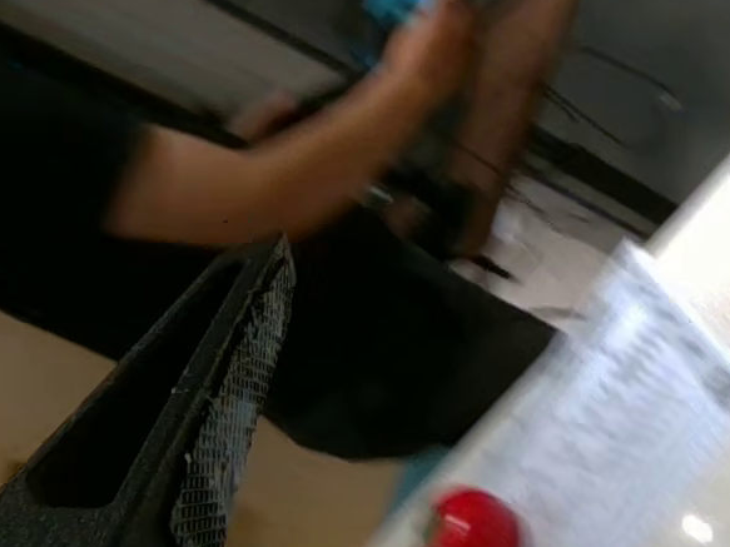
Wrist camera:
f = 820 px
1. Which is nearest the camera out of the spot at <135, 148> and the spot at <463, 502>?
The spot at <463, 502>.
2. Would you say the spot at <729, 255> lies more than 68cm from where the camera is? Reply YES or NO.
NO.
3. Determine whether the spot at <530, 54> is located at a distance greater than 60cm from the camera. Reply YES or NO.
YES.
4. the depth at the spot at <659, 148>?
187.8cm.
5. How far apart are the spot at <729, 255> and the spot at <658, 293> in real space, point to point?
7.0cm.
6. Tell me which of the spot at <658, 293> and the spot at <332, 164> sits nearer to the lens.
The spot at <658, 293>.
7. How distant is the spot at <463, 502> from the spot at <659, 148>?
150.5cm.
